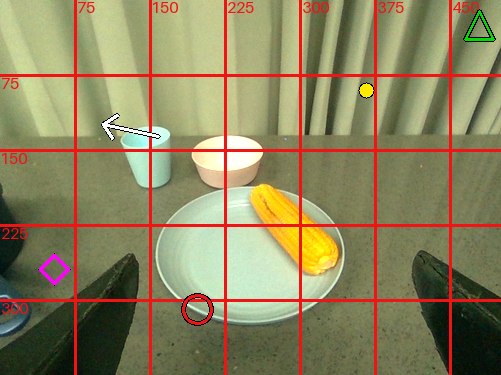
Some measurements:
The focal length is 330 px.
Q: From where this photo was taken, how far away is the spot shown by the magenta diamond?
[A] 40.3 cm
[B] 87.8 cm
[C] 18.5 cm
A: [A]
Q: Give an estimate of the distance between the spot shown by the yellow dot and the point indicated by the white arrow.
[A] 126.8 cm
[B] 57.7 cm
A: [B]
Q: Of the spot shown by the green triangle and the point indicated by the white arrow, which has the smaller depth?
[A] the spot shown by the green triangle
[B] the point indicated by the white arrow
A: [A]
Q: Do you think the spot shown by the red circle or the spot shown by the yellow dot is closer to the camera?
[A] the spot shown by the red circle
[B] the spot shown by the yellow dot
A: [A]
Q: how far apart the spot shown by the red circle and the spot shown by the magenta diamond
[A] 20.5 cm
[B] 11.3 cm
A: [A]
